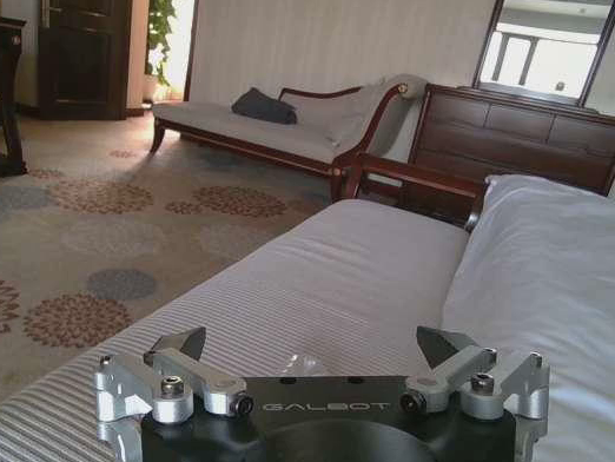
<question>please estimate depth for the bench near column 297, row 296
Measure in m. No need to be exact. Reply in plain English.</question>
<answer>I'd say 0.9 metres.</answer>
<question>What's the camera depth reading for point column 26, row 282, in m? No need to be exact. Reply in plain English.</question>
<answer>1.5 metres.</answer>
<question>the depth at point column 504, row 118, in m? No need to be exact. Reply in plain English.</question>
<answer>Approximately 2.8 metres.</answer>
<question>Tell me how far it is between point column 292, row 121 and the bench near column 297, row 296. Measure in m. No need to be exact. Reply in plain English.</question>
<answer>Approximately 2.9 metres.</answer>
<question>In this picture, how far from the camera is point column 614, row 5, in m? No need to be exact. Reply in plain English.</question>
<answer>The camera is 2.8 metres from point column 614, row 5.</answer>
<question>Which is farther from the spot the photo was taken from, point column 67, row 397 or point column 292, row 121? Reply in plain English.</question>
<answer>Point column 292, row 121 sits farther back.</answer>
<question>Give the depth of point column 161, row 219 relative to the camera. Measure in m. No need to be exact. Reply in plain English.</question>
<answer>Maybe 2.3 metres.</answer>
